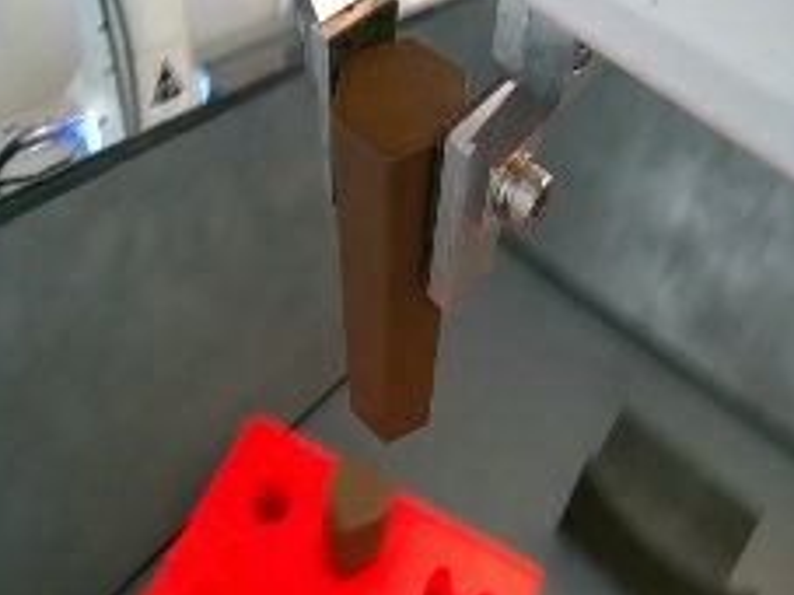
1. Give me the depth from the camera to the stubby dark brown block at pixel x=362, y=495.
It's roughly 0.343 m from the lens.
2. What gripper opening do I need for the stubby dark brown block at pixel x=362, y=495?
It measures about 0.034 m.
